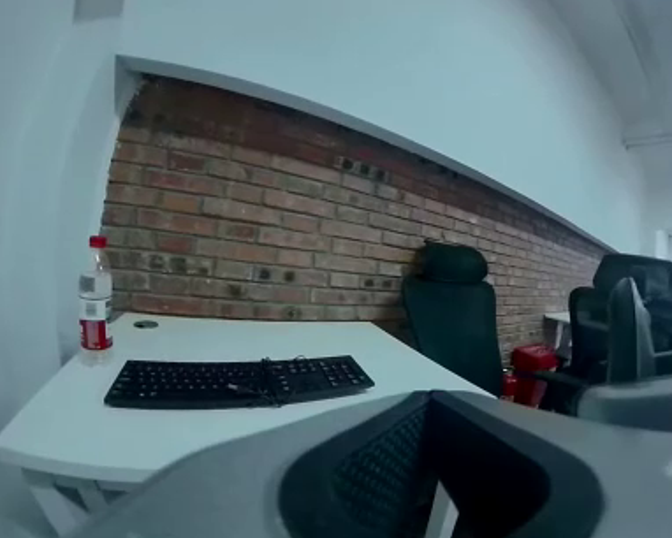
Seen from the camera, pixel (577, 71) lies at a depth of 123.6 centimeters.
Looking through the camera, pixel (613, 120) is about 154.9 centimeters away.
Of the two, pixel (329, 57) and pixel (331, 167), the one nearest the camera is pixel (329, 57).
Judging by eye, pixel (540, 303) is 143.1 centimeters from the camera.
Of pixel (627, 364) and pixel (468, 145), the one nearer the lens is pixel (627, 364).
The segment joining pixel (331, 167) and pixel (627, 364) has a length of 93.0 centimeters.
